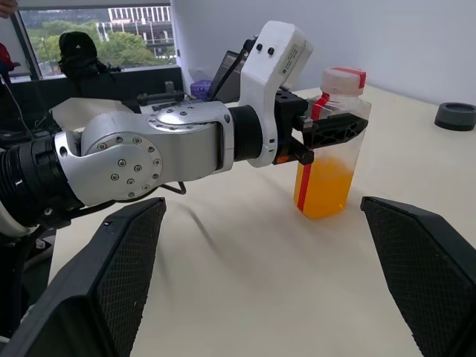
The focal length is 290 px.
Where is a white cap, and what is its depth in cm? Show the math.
Position in the image: (344, 81)
Edges: (322, 79), (365, 82)
Apparent size = √((365 - 322)² + (82 - 79)²) = 43 px
Physical size ≈ 3.9 cm
Distance = focal length × physical size / apparent size = 290 × 3.9 / 43 = 26.3 cm
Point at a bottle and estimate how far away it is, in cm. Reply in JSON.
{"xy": [323, 181], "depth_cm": 32.1}
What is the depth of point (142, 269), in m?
0.079
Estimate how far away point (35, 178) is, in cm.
20.0
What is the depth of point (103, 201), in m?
0.219
